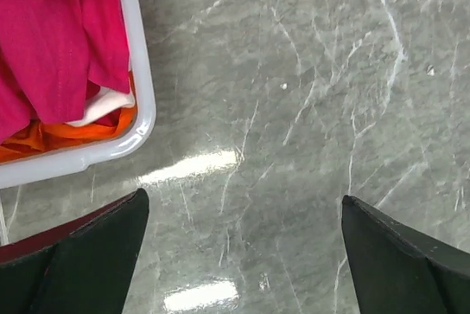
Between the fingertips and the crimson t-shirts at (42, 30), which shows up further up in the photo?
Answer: the crimson t-shirts at (42, 30)
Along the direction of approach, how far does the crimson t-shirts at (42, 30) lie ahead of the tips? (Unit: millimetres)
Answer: 152
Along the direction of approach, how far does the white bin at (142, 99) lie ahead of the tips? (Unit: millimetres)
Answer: 129
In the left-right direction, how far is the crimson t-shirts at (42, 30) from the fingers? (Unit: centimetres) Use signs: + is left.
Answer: 15.7
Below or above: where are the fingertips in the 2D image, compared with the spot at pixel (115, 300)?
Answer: above
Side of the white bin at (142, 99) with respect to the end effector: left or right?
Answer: left
